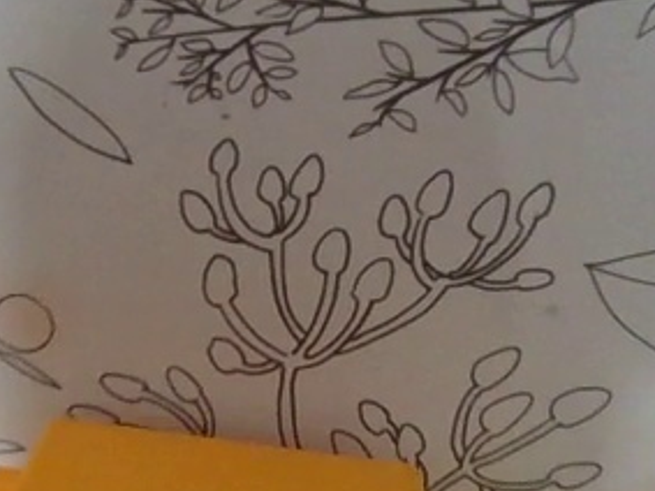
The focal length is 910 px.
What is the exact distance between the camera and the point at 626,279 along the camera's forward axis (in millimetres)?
92

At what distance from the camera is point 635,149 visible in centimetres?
8.8

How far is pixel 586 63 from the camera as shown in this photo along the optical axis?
0.278 feet

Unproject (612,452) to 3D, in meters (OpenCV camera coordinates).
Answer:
(0.029, 0.022, 0.100)

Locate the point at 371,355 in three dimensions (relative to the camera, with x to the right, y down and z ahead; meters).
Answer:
(0.004, 0.011, 0.094)

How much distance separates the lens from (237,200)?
87 millimetres

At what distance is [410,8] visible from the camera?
8.2 cm

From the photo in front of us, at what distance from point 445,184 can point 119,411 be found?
0.041 meters

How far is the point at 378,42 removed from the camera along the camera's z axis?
83 millimetres

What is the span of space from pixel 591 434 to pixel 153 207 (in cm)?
5.1

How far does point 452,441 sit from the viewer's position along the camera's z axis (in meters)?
0.098

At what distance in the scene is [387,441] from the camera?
0.098m

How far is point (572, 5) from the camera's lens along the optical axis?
83 mm

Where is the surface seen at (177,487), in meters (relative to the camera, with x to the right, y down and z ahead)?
(-0.015, 0.024, 0.087)

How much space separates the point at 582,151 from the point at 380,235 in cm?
2.0

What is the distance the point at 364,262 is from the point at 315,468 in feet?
0.072

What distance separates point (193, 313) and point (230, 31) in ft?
0.094
